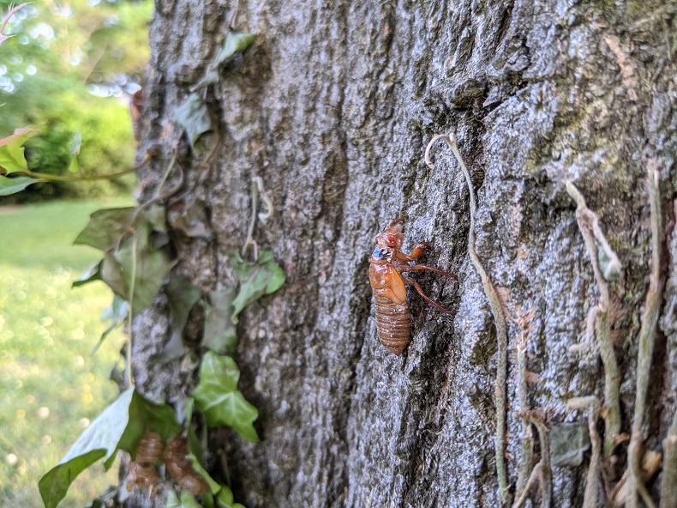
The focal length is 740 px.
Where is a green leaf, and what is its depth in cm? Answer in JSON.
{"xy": [144, 269], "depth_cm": 22.1}
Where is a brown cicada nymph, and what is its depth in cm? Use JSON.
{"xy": [395, 287], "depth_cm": 17.7}
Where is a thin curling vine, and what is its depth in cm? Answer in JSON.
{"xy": [497, 319], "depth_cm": 15.9}
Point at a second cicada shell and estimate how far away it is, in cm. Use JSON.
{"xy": [146, 462], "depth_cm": 20.8}
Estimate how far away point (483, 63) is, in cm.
16.2
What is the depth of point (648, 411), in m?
0.143
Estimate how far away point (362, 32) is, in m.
0.189
